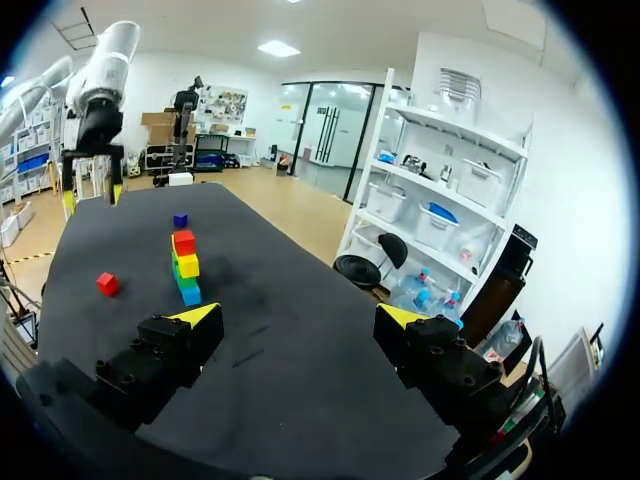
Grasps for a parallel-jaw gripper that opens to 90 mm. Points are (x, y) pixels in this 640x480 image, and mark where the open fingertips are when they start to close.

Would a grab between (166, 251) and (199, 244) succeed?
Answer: Yes

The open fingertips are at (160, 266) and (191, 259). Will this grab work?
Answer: No

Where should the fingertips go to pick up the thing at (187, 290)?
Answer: [[170, 257], [200, 251]]

